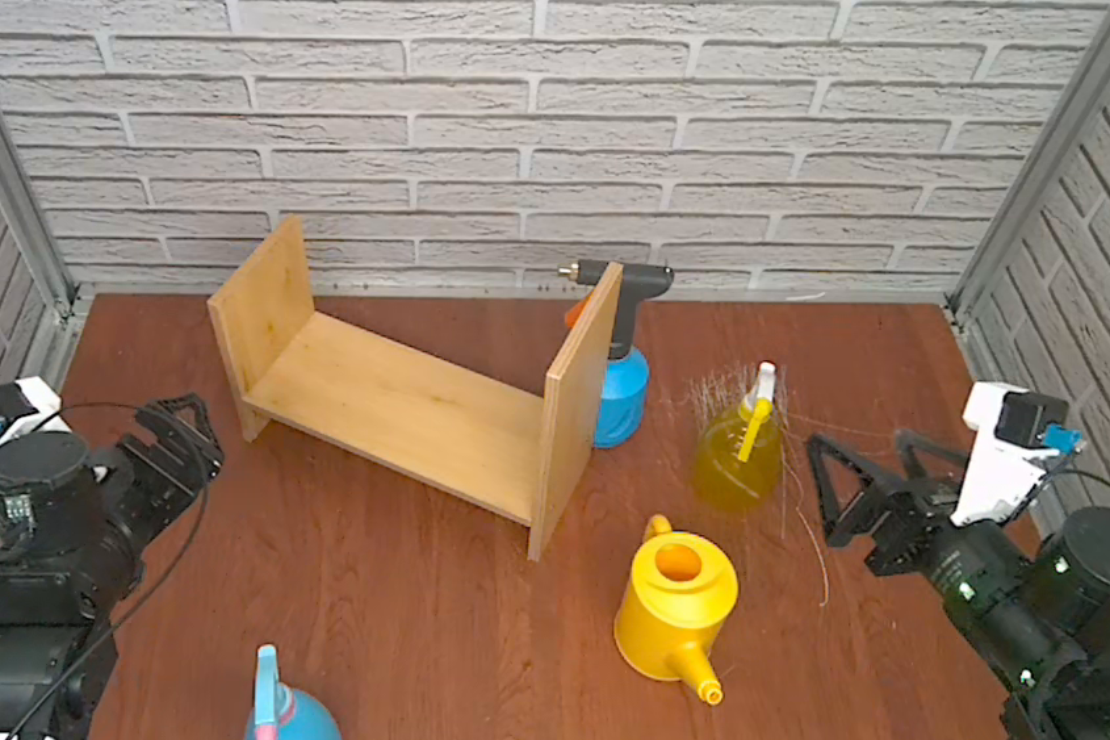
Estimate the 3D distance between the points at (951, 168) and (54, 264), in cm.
110.5
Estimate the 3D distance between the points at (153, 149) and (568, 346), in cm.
60.0
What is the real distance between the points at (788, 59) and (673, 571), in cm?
56.1
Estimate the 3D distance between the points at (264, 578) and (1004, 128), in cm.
95.7
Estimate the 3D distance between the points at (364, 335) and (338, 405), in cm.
9.7
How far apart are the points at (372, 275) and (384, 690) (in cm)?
55.7
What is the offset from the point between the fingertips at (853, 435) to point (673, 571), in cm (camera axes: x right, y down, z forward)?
-9.8, 13.0, 15.9
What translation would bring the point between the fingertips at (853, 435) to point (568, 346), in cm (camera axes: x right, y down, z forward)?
-20.1, -6.9, 8.2
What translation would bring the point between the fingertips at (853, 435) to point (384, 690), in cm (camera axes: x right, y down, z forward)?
-36.3, 25.4, 20.9
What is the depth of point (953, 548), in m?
0.607
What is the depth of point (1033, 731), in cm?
52.8
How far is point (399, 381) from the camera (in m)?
1.051
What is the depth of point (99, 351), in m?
1.172
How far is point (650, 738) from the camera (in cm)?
87.7
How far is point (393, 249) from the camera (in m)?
1.220
